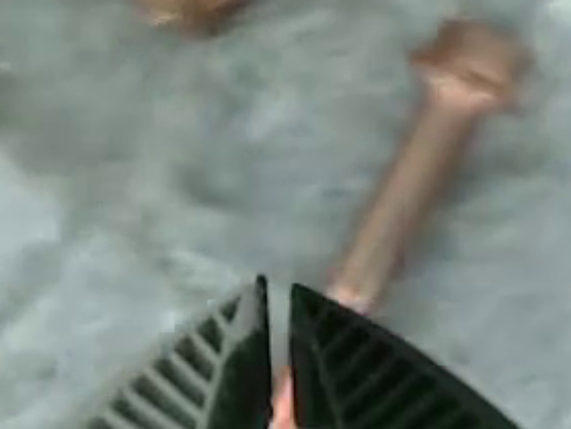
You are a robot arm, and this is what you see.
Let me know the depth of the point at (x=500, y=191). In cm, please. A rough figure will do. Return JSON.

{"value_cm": 17}

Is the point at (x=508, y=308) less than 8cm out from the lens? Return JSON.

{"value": false}

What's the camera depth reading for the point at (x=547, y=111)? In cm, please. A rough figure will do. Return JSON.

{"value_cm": 17}

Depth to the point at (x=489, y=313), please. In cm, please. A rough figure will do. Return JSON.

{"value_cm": 18}

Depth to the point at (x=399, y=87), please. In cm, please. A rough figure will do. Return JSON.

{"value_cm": 17}

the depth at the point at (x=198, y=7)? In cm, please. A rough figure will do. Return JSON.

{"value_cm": 16}

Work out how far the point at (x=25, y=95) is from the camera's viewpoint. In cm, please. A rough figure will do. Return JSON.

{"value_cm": 17}

